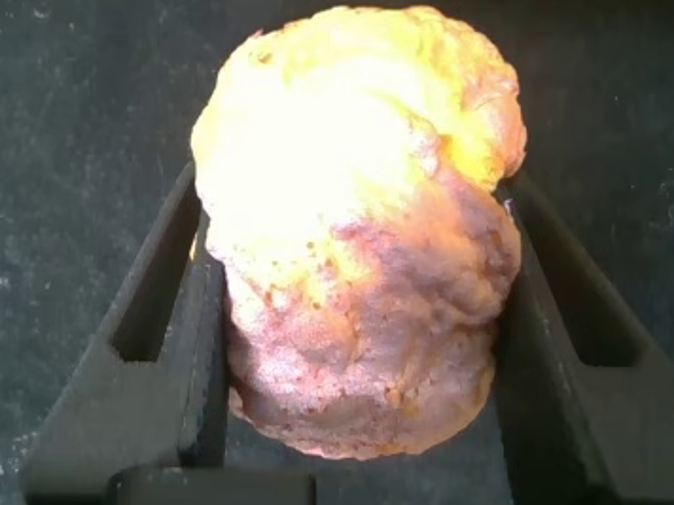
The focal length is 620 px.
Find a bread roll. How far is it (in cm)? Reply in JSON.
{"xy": [358, 231], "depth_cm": 8.1}
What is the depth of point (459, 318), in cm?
8.9
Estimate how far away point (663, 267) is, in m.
0.126
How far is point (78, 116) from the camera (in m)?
0.117
